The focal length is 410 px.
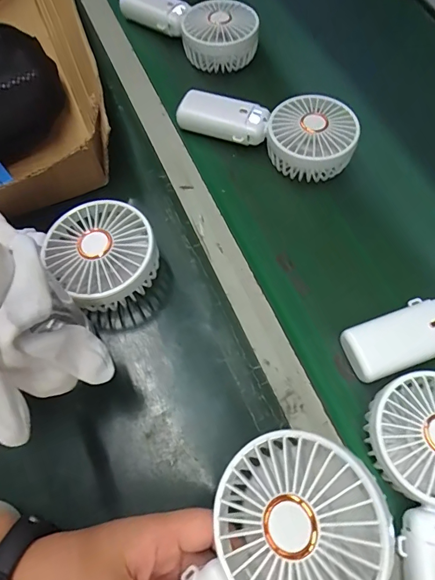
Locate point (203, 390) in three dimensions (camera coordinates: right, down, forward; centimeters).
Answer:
(-1.1, 7.8, 31.5)

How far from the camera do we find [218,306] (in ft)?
1.13

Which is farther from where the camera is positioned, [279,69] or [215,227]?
[279,69]

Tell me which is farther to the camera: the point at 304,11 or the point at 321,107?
the point at 304,11

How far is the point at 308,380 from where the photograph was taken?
32.7cm

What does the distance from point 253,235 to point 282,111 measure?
131 millimetres

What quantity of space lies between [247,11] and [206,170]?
200 millimetres

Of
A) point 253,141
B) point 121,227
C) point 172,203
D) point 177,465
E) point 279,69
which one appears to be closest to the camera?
point 177,465

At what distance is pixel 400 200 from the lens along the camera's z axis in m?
0.42

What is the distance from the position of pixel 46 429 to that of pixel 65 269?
0.13 m

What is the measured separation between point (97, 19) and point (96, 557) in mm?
648

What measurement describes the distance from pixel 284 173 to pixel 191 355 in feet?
0.71

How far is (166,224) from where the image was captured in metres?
0.38

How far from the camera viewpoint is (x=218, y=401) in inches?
12.27

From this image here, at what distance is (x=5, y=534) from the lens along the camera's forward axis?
9.00 inches

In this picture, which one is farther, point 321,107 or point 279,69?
point 279,69

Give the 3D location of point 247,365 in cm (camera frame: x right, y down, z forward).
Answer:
(2.4, 6.1, 32.4)

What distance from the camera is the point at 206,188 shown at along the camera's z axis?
0.41 metres

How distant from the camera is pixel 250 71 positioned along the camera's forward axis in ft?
1.60

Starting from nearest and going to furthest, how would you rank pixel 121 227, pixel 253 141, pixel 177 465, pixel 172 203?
pixel 177 465
pixel 121 227
pixel 172 203
pixel 253 141

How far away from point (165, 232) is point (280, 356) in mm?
153

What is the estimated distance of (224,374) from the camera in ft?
1.05

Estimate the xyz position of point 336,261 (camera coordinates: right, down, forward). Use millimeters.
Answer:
(117, -28, 398)
